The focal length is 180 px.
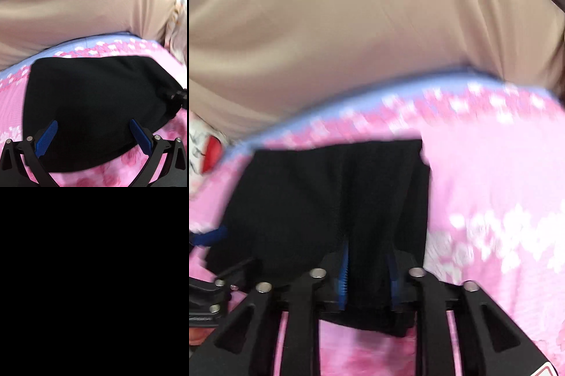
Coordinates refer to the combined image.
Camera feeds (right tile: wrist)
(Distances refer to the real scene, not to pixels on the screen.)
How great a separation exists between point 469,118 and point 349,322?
318 millimetres

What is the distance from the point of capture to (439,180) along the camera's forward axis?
0.195m

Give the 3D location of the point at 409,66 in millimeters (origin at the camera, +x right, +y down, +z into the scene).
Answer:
(77, -274, 334)

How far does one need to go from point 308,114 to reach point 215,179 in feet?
1.516

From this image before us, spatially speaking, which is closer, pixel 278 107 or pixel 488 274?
pixel 488 274

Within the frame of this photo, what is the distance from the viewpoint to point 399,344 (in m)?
0.102

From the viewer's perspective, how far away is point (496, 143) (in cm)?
20.5

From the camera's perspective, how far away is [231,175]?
432 millimetres

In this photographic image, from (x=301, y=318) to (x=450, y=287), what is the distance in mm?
65

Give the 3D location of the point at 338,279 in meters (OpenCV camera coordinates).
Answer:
(-0.017, 0.041, 0.072)

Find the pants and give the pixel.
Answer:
(320, 202)

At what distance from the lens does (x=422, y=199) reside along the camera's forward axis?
182mm

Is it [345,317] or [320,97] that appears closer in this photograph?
[345,317]

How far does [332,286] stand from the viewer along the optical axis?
0.222ft

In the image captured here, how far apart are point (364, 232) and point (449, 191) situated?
0.324 feet

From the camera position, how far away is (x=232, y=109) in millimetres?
423

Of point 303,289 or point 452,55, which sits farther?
point 452,55

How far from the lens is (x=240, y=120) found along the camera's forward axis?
0.480 meters
